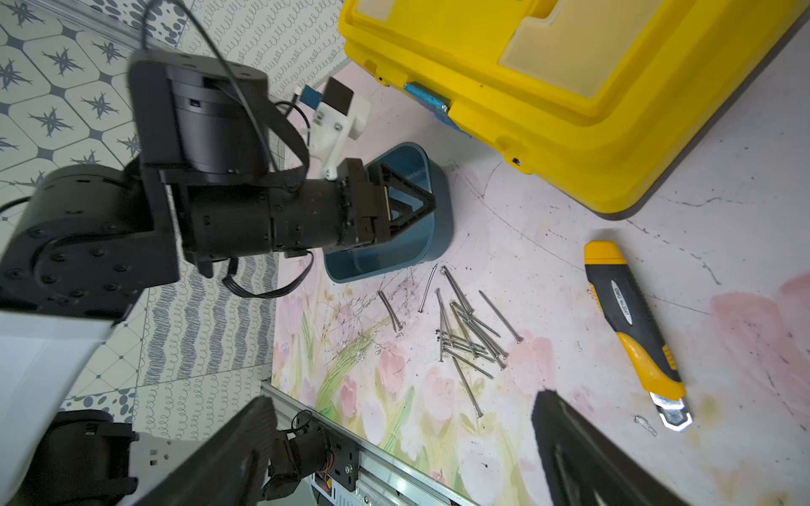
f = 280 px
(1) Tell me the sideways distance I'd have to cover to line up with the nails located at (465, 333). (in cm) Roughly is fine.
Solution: right 8
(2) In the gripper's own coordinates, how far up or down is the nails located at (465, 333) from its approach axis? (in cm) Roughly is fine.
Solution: down 18
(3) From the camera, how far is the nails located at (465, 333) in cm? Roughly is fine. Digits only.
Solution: 38
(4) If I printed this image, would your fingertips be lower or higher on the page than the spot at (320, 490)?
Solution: higher
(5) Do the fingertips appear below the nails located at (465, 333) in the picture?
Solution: yes
